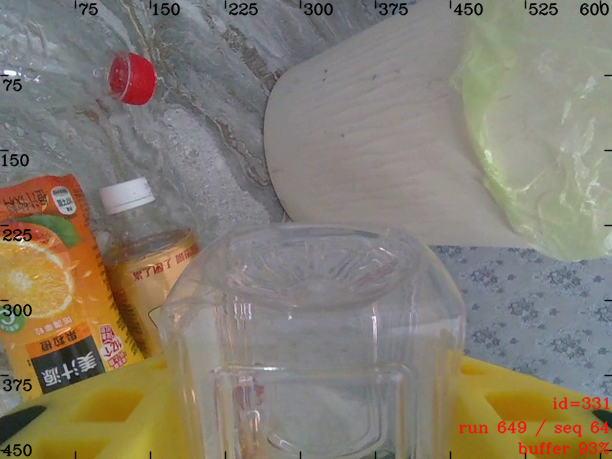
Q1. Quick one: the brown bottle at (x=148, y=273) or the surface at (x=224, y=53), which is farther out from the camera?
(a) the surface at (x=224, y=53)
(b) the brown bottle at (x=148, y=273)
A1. (a)

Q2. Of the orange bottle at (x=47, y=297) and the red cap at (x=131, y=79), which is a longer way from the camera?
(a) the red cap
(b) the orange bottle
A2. (a)

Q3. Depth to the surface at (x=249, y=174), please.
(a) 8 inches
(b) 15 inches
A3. (b)

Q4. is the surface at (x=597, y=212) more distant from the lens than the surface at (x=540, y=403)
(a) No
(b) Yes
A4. (b)

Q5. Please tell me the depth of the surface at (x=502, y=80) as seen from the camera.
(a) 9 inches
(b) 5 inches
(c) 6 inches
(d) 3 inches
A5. (a)

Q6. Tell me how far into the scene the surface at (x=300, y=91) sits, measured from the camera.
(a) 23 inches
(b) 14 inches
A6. (b)

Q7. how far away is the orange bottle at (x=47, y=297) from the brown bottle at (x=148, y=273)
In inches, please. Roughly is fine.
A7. 2 inches

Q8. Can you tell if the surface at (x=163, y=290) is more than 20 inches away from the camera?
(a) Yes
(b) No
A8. (b)

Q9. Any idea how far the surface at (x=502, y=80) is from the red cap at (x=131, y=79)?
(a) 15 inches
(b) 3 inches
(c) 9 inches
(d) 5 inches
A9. (c)

